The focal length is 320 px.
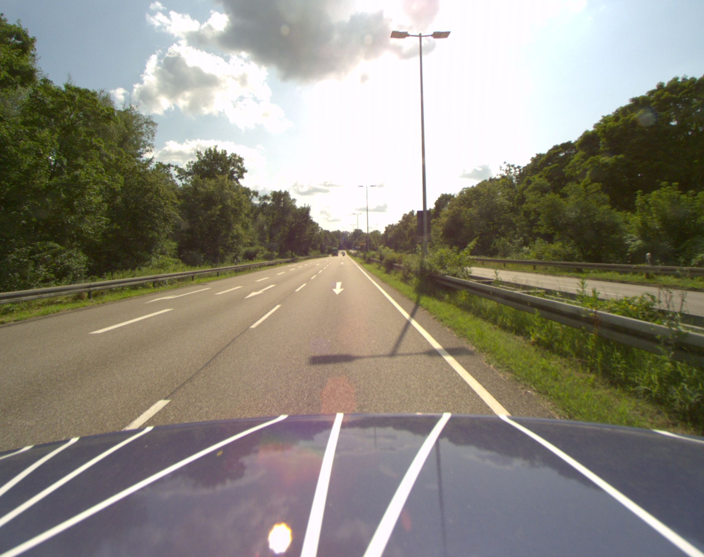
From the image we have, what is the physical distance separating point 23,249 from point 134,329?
9.05 m

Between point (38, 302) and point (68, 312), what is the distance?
2.89ft

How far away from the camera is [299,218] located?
6369cm

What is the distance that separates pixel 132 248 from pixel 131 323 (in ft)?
44.8

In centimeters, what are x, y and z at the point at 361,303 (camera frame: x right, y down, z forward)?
(27, 76, 1025)

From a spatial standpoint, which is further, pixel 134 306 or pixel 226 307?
pixel 134 306

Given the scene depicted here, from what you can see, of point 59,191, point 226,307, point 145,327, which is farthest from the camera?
point 59,191

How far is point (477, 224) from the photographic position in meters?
45.4

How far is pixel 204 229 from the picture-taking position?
2715 cm

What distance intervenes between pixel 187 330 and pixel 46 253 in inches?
503

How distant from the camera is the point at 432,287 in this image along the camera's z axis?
1056cm

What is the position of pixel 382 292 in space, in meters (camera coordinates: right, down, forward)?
(1.17, 0.52, 12.68)

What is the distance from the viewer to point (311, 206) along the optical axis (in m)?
63.0

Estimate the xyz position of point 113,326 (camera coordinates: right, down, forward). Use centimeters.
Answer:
(-616, 123, 804)

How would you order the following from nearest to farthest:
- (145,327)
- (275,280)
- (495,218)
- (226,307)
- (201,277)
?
(145,327) → (226,307) → (275,280) → (201,277) → (495,218)

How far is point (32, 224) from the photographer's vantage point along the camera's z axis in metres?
14.9

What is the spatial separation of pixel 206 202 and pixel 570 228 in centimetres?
3016

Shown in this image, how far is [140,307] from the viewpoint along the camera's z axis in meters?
11.3

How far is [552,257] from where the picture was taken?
2547 centimetres

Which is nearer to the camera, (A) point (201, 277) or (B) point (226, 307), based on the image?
(B) point (226, 307)

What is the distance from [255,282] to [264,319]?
11435mm

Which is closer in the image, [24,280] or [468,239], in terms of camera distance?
[24,280]

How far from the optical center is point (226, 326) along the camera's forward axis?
7.64 m
